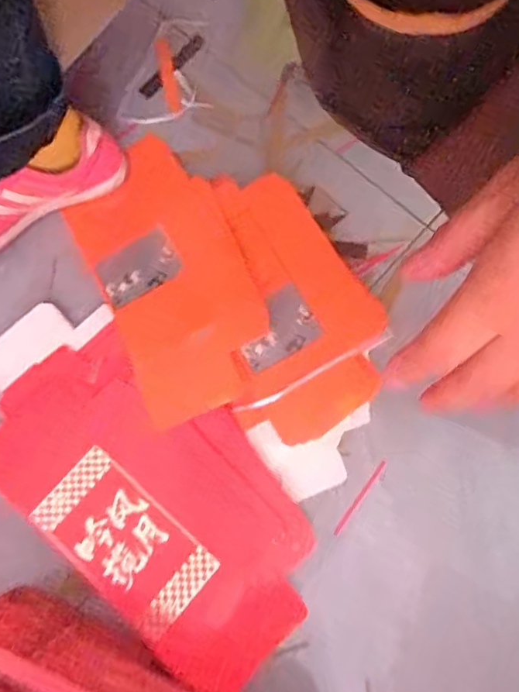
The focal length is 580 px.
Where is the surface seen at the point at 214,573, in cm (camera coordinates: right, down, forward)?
(-4.0, 20.3, 52.2)

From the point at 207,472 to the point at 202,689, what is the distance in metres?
0.179

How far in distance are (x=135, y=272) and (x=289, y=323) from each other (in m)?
0.169

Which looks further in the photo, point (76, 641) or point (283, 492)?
point (283, 492)

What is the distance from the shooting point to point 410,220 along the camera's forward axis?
62.3 cm

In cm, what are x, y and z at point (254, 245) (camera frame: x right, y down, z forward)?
(-0.5, -10.5, 59.6)

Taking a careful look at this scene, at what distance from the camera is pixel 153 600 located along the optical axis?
0.511 m

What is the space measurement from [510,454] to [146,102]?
0.562m

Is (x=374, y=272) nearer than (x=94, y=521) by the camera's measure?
No

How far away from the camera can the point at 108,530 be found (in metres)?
0.526

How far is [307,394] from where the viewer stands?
0.559 meters

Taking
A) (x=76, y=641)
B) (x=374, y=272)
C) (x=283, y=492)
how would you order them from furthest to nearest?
(x=374, y=272) > (x=283, y=492) > (x=76, y=641)

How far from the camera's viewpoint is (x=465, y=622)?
55.5 cm

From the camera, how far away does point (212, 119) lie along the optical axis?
25.79 inches

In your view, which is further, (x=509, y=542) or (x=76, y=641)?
(x=509, y=542)

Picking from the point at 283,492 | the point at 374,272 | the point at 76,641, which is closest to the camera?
the point at 76,641

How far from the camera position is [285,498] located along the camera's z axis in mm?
555

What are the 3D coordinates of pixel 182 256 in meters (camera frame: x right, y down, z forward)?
(-0.080, -0.093, 0.597)

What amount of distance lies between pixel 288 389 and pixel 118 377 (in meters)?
0.166

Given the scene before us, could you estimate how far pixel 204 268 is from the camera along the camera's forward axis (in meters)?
0.588

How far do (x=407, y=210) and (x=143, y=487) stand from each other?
0.397 meters

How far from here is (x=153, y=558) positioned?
0.522 m

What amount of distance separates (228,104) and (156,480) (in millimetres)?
429
